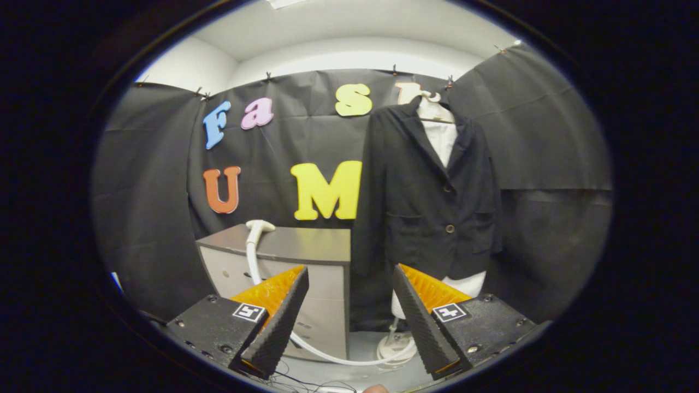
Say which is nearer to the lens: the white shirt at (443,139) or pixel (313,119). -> The white shirt at (443,139)
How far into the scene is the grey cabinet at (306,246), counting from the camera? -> 45.4 cm
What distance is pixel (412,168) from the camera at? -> 39.8 cm
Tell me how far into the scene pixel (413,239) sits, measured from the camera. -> 39.4 cm
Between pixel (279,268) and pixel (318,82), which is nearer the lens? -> Pixel (279,268)
